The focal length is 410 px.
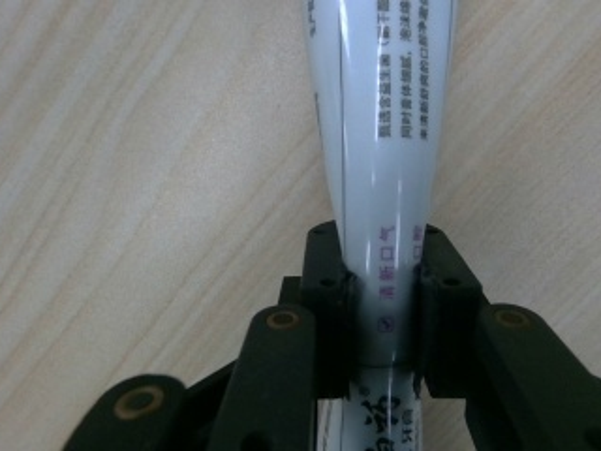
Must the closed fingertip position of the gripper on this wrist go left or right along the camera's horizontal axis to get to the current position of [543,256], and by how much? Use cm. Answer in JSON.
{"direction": "right", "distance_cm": 4.9}

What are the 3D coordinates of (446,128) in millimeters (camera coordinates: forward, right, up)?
(107, 40, 26)

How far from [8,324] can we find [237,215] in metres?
0.081

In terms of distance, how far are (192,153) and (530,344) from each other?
0.095 metres

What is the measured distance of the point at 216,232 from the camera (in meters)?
0.120

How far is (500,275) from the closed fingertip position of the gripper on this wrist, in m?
0.038

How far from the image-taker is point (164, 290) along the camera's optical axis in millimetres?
125

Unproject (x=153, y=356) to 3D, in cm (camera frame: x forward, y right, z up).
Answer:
(13.0, -4.5, -4.0)

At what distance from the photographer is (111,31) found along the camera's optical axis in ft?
0.374

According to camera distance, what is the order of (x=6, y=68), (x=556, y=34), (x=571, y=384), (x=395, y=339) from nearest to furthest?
1. (x=571, y=384)
2. (x=395, y=339)
3. (x=556, y=34)
4. (x=6, y=68)

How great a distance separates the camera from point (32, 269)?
0.129 metres

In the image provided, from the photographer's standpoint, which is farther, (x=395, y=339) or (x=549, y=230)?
(x=549, y=230)

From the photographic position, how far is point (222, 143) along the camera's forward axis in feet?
0.379

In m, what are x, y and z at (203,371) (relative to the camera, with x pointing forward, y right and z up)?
(0.129, -0.029, -0.045)

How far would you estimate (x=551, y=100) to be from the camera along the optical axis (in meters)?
0.102

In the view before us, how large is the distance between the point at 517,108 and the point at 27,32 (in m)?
0.133

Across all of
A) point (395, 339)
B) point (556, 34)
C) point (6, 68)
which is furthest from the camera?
point (6, 68)

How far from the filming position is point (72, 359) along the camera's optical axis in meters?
0.133

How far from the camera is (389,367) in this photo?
0.079 metres

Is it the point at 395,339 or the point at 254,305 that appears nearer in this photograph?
the point at 395,339

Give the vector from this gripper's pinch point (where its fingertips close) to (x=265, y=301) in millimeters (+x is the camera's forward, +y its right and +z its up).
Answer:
(10, -31, -15)

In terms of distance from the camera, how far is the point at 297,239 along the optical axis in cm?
11.8

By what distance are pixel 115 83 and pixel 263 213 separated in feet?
0.175

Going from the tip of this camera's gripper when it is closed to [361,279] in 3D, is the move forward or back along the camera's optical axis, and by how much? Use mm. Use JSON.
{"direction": "back", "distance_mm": 33}

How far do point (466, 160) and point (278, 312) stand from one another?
0.070 m

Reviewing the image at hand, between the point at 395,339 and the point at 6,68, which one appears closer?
the point at 395,339

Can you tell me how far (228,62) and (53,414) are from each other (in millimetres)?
123
